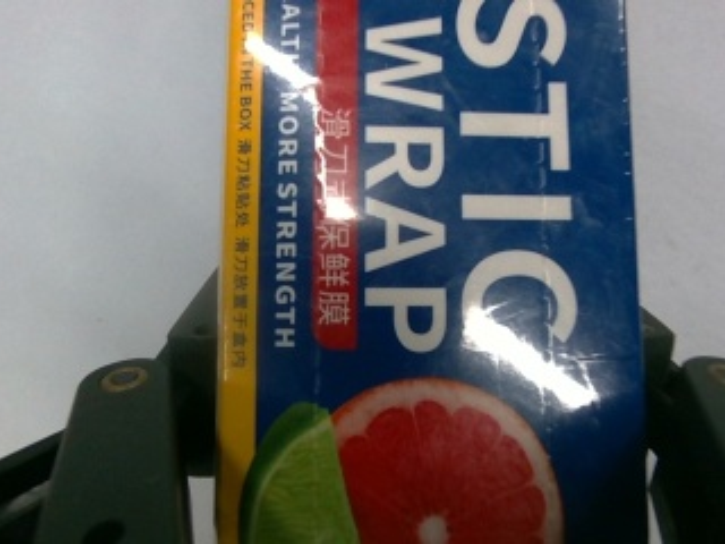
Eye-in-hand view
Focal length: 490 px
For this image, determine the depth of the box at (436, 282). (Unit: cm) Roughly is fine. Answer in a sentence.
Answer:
Its depth is about 6 cm.
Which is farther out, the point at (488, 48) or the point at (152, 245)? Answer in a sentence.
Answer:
It's the point at (152, 245).
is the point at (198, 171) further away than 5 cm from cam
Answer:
Yes
